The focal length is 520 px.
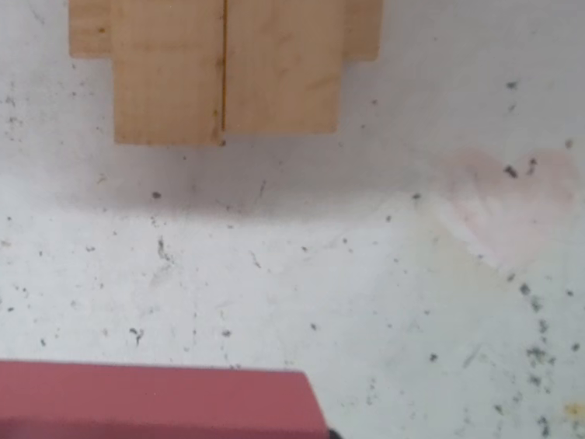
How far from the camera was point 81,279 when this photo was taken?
5.76 inches

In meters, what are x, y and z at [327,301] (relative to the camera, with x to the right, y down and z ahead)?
(0.008, 0.022, 0.161)

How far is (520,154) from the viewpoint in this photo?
160mm

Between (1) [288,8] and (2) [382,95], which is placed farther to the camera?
(2) [382,95]

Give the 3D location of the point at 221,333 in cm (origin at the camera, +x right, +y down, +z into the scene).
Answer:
(-2.2, 3.1, 15.8)

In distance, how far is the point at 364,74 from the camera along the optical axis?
0.482ft

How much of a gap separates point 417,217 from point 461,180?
0.01 m

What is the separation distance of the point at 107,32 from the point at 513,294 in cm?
12.9

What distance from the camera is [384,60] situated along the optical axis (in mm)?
147

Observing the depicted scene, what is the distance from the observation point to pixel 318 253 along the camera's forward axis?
15.7 cm

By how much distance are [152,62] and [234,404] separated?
66 millimetres

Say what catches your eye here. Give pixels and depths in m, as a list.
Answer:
- pink wooden block [136,412]: 0.085 m

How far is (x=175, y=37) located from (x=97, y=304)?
0.08 meters

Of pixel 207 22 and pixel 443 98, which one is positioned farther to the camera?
pixel 443 98

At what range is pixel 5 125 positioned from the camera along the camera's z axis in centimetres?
13.1

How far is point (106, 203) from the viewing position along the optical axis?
142 millimetres

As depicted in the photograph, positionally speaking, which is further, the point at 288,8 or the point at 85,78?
the point at 85,78

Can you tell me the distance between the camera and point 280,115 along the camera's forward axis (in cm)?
11.7
